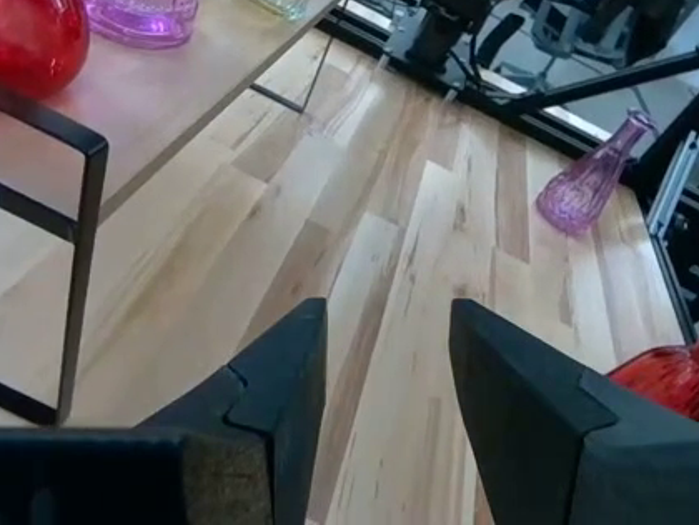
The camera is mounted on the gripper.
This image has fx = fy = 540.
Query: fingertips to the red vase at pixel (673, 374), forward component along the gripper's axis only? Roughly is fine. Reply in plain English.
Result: About 24 cm.
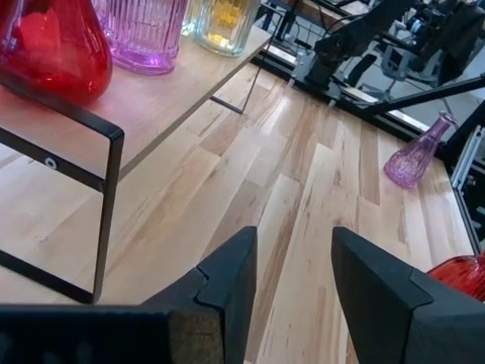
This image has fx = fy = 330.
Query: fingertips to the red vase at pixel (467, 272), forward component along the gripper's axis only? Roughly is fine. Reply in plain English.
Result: About 24 cm.
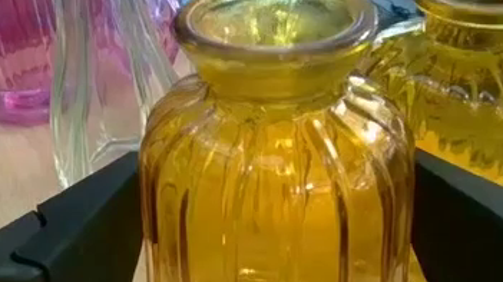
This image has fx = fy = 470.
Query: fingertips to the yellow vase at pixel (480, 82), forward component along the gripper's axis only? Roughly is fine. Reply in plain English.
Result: About 2 cm.
